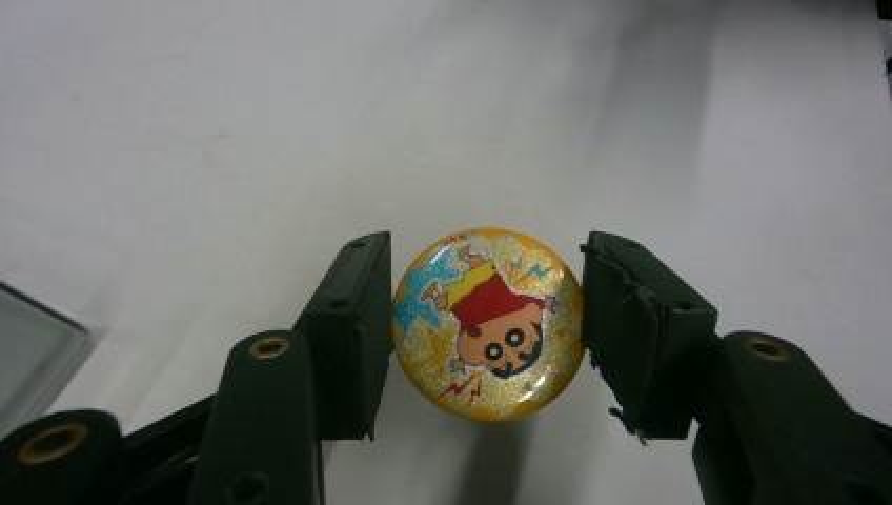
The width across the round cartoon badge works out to 36 millimeters.
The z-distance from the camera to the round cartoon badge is 90 millimeters.
